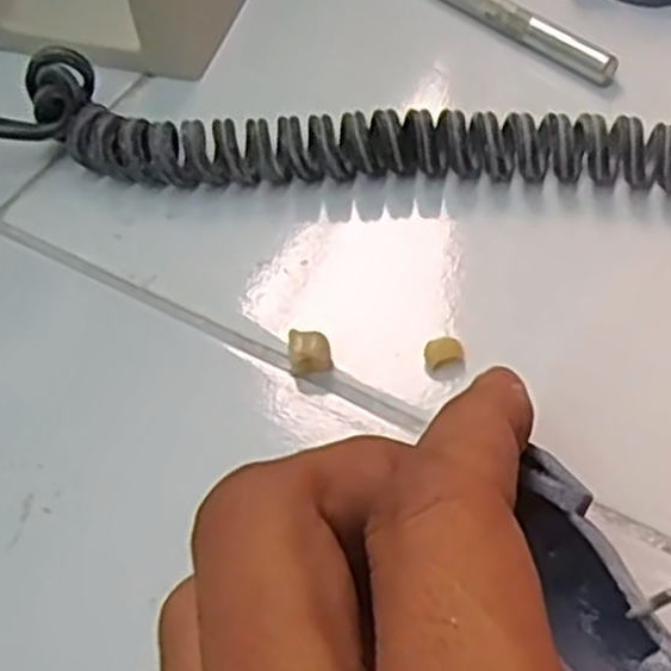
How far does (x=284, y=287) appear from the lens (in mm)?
234

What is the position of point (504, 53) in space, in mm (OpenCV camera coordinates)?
(50, -81, 276)

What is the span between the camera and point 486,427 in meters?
0.146

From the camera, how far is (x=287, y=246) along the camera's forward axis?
24.3 cm

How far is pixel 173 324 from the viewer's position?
231 mm

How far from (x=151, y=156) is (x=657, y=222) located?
0.129 meters

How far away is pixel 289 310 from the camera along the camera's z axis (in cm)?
23.0

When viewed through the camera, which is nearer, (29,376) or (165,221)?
(29,376)

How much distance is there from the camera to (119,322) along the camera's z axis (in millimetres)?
233

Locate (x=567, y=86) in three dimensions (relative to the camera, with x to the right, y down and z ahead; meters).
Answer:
(0.066, -0.070, 0.266)

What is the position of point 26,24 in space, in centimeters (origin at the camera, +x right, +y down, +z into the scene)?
(-9.0, -9.1, 29.4)

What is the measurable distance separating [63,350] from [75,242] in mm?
34

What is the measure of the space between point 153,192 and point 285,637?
16.2 centimetres

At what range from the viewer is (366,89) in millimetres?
298

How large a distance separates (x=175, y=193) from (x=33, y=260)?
0.130ft

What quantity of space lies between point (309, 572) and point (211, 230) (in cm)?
13.5

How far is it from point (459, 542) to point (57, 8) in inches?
9.36

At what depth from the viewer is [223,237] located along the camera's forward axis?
246mm

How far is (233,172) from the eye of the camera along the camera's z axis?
24.8 centimetres
